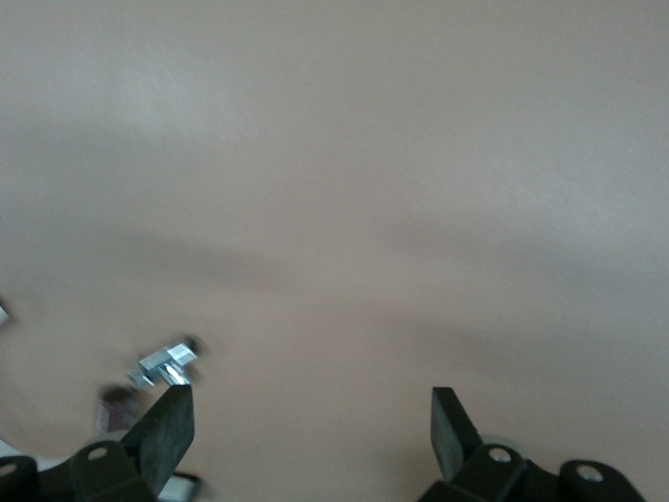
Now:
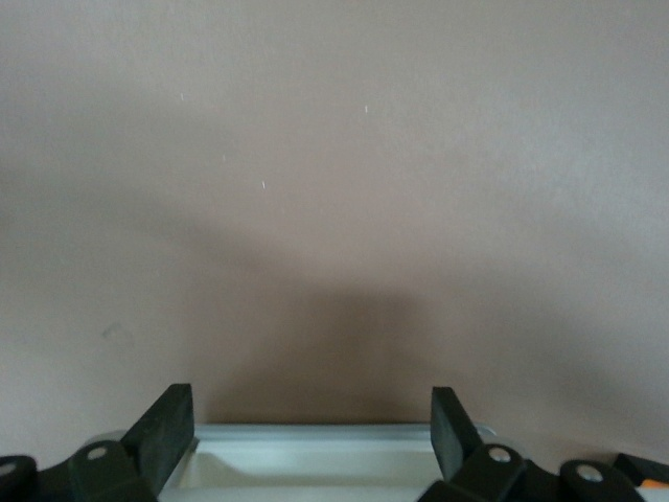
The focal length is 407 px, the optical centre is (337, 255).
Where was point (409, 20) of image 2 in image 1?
[567, 293]
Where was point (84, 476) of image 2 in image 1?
on the gripper
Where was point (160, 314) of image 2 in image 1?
out of view
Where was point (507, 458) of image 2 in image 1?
on the gripper
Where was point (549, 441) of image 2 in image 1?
out of view
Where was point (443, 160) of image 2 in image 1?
[611, 387]
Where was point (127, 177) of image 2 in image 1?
[348, 443]
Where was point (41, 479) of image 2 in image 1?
on the gripper
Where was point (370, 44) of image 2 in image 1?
[538, 316]
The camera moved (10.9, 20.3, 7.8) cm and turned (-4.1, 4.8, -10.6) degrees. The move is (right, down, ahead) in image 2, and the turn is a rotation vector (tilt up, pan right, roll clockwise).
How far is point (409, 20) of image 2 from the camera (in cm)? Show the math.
Match in image 1: (567, 293)
Lens distortion: small
Without the rotation = (567, 293) rotated by (4.1, -4.8, 10.6) degrees = (515, 299)
Shift in y = 299 − 20 = 279 px
Pixels from centre = 299 − 255 = 44 px
Depth = (focal length × move down − pixels from centre × move ahead) ÷ shift = (407 × 20.3 − 44 × 7.8) ÷ 279 = (8262.1 − 343.2) ÷ 279 = 7918.9 ÷ 279 = 28.4 cm
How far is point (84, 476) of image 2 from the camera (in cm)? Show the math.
Match in image 1: it moves with the camera, so can't triangulate
Estimated depth ≈ 9.5 cm
